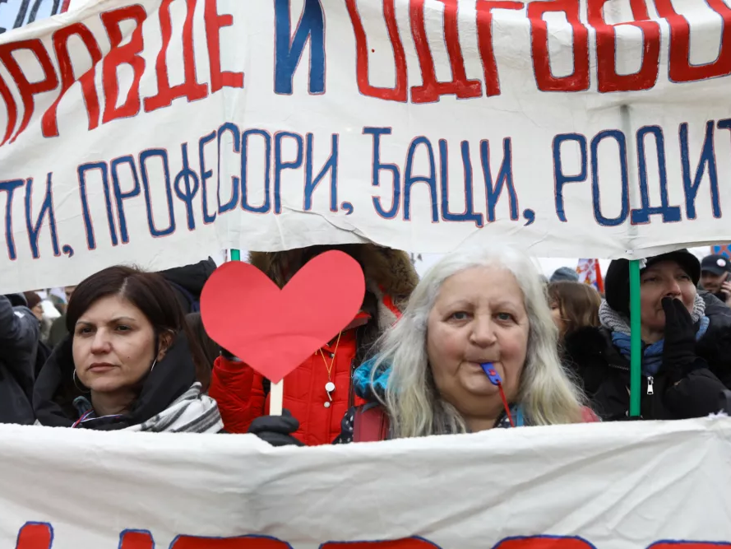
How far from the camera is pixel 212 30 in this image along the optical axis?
7.22 ft

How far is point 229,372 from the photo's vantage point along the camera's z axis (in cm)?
225

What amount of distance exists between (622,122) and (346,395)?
111 cm

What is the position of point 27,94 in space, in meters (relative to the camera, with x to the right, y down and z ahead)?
(-1.08, -0.58, 2.40)

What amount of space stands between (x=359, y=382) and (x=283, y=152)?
671 mm

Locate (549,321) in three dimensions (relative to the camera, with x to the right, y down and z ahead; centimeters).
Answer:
(47, 12, 194)

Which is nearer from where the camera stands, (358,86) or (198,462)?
(198,462)

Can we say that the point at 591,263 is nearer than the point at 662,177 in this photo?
No

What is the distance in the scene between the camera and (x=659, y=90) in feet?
6.97

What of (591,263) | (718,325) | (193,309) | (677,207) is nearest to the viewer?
(677,207)

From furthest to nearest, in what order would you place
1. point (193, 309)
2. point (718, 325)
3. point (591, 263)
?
point (591, 263)
point (193, 309)
point (718, 325)

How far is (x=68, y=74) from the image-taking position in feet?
7.81

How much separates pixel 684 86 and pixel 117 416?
1.80 meters

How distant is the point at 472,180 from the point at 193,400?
38.7 inches

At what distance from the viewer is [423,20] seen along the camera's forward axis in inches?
85.4

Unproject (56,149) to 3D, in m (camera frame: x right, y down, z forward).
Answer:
(-0.95, -0.38, 2.31)

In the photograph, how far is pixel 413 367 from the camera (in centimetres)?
190

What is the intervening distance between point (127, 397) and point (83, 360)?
164 mm

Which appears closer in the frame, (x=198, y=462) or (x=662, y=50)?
(x=198, y=462)

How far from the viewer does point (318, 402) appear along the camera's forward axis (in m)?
2.25

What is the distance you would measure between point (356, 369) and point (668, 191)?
0.99 meters

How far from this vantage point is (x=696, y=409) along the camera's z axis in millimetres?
1985

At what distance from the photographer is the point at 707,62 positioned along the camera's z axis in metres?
2.10
